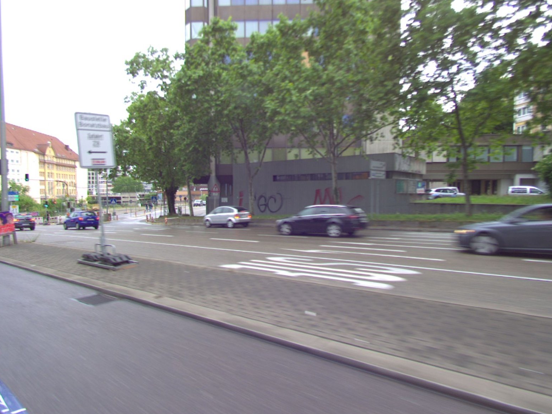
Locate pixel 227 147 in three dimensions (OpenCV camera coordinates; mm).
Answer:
(-4480, -5387, 32866)

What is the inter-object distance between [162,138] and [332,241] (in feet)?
75.2

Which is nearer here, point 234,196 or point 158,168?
point 158,168

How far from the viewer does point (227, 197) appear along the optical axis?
4222 cm

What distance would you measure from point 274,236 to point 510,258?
10.4 meters

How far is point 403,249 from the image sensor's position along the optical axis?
11.5m

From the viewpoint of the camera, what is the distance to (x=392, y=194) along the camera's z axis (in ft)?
89.4

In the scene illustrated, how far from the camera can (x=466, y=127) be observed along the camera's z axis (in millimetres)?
19920

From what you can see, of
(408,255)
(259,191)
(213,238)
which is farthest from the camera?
(259,191)

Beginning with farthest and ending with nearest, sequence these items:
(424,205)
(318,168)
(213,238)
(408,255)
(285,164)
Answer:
(285,164)
(318,168)
(424,205)
(213,238)
(408,255)

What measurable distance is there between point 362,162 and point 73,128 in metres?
23.9

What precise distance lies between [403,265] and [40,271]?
849 cm

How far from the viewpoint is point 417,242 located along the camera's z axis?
534 inches

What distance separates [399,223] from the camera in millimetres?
20128

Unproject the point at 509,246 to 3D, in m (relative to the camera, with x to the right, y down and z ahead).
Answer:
(6.24, 1.03, 9.56)

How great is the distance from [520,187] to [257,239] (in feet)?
109

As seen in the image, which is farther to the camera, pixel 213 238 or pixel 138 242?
pixel 213 238

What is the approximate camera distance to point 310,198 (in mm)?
31849

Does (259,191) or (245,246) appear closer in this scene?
(245,246)

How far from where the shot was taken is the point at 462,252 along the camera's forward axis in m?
10.3

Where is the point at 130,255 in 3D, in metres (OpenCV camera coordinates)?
(-4.42, 1.44, 10.73)

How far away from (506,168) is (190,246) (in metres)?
39.6

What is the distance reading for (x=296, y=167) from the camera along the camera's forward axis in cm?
3272
